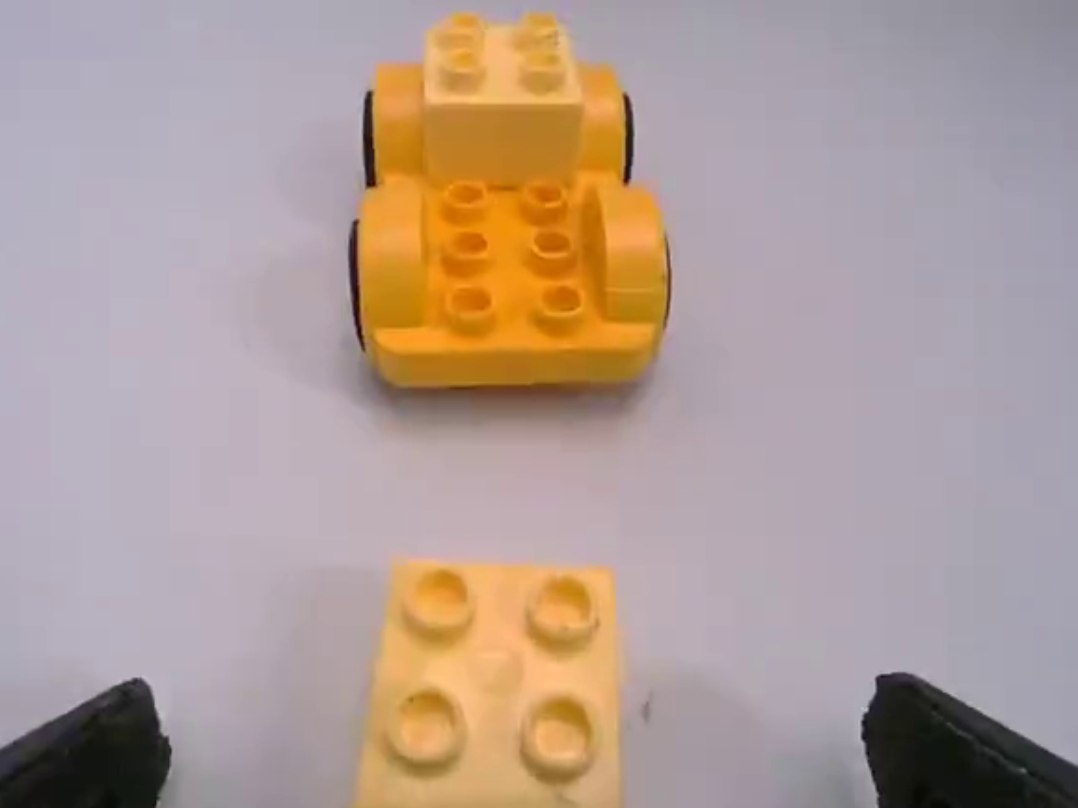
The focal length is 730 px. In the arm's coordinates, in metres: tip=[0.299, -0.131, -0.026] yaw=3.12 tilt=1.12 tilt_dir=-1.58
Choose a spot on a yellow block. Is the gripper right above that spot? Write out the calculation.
Yellow block: pixel (492, 725)
Going straight down, the gripper lands at: (516, 717)
Error right in the picture ≈ -0.002 m
Error up in the picture ≈ -0.003 m
Picture right, in the arm's axes = (cos(yaw), sin(yaw)) = (cos(3.12), sin(3.12)) = (-1.000, 0.022)
Picture up, in the arm's axes = (-sin(yaw), cos(yaw)) = (-0.022, -1.000)
Move = error right × picture right + error up × picture up = -0.002 × (-1.000, 0.022) + (-0.003) × (-0.022, -1.000) = (0.002, 0.003) m
Target = tip + move = (0.299, -0.131) + (0.002, 0.003) = (0.301, -0.128) m
Distance to move = √(0.002² + 0.003²) = 0.004 m
Lined up (within 0.02 m)? 0.004 < 0.02, so yes
